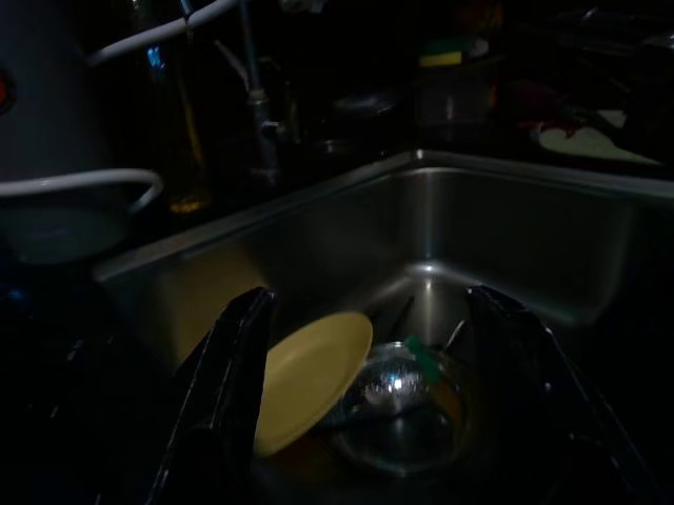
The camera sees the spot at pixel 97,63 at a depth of 0.391 meters.
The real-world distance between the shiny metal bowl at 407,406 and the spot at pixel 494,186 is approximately 0.317 meters.
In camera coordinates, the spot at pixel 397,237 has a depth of 0.640 meters.
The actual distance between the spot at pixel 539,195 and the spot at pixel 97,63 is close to 0.505 meters.
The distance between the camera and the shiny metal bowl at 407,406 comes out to 0.427 meters.
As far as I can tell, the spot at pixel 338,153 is 0.616 meters from the camera.
